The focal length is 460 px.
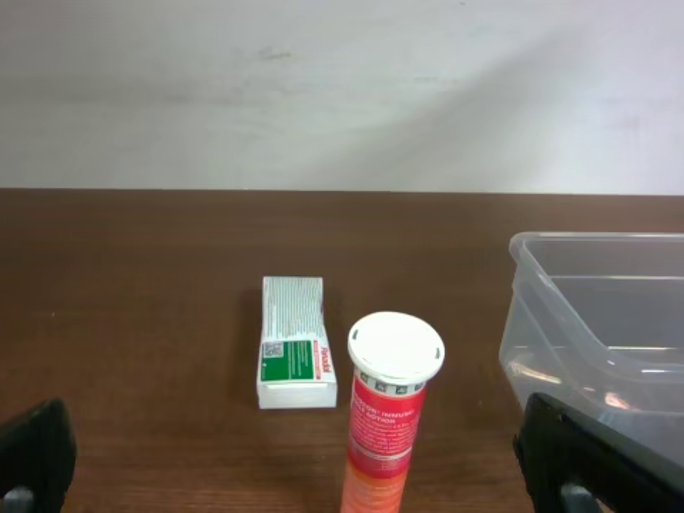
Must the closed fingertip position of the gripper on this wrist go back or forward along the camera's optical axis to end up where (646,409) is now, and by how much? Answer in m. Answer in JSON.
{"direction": "forward", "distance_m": 0.139}

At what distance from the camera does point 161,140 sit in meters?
0.57

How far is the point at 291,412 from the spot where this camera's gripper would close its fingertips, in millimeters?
223

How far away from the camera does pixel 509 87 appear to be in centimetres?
57.8

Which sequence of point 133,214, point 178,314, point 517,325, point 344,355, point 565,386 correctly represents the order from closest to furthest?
point 565,386
point 517,325
point 344,355
point 178,314
point 133,214

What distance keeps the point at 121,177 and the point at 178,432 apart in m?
0.42

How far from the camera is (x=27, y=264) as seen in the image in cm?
43.2

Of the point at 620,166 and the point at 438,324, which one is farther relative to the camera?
the point at 620,166

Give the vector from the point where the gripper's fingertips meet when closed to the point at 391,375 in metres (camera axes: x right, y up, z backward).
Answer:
(0.026, -0.005, -0.060)

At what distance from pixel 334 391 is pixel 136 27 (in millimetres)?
467

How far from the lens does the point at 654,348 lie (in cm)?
37.7

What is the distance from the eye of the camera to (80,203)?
0.56 m

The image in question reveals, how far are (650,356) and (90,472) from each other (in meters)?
0.40

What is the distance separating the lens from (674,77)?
58.8 cm

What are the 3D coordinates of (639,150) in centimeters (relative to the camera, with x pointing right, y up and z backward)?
(38.3, 13.8, -63.2)

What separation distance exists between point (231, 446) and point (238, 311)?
135 millimetres

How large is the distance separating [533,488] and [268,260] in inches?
15.40

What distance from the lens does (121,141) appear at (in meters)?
0.57

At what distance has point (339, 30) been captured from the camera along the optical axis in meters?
0.53

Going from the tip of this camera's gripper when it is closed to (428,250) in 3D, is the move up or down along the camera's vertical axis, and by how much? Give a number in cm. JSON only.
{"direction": "up", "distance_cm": 4.1}

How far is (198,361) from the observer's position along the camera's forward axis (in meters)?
0.34

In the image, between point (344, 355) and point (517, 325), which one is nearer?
point (517, 325)

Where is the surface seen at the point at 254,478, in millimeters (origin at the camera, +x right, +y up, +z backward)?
(-51, -128, -262)

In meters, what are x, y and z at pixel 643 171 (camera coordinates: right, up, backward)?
(0.398, 0.112, -0.647)

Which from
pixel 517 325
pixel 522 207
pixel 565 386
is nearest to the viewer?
pixel 565 386

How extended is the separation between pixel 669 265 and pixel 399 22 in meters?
0.37

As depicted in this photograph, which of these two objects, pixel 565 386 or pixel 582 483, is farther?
pixel 565 386
